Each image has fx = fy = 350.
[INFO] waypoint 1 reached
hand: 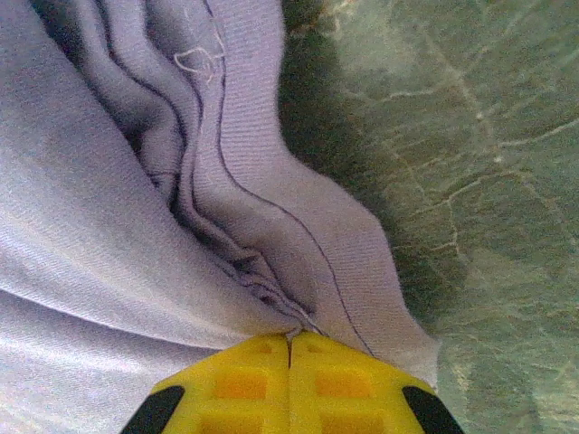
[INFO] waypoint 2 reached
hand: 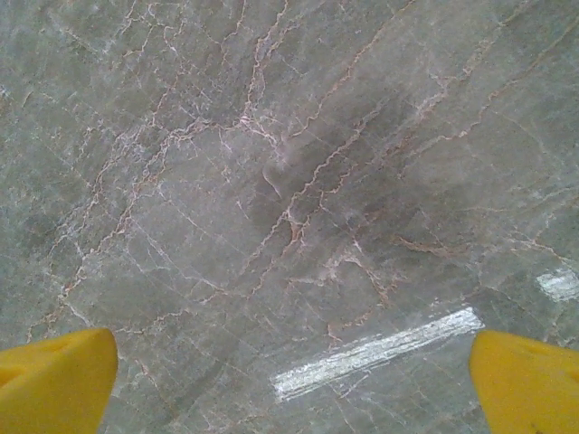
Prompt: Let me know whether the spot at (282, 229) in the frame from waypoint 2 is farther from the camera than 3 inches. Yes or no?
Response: yes

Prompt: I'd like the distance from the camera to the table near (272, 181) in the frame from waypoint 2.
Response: 6.0 inches

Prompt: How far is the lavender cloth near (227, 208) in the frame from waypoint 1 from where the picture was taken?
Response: 2.9 inches

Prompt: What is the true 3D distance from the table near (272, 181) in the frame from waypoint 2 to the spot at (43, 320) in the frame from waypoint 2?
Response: 6.3 inches

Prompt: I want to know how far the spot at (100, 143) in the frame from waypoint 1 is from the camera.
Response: 2.6 inches

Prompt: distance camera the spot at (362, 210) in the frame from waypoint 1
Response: 2.7 inches

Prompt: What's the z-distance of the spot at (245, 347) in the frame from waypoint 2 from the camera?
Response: 6.9 inches

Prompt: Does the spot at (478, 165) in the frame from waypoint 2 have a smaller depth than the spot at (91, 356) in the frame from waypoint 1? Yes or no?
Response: no

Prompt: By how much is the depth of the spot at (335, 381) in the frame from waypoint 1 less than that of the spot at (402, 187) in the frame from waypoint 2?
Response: 2.8 inches

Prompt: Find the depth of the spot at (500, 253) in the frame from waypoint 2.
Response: 5.5 inches

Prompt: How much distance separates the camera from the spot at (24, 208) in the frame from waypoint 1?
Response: 2.5 inches

